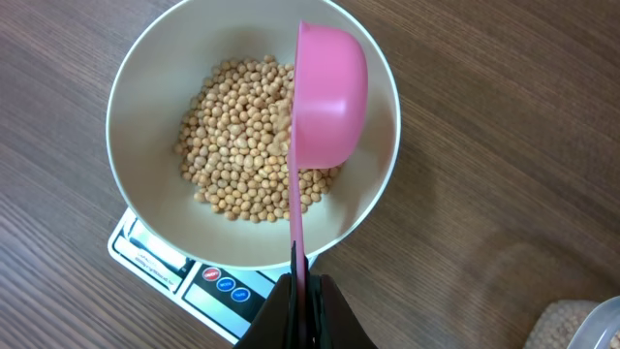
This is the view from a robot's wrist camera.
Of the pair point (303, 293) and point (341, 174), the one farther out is point (341, 174).
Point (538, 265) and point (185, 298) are 292 millimetres apart.
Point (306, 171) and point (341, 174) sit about 26 millimetres from each other.
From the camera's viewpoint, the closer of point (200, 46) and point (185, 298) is point (200, 46).
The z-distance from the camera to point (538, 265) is 260 millimetres.
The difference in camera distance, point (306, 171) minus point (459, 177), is -43 millimetres.
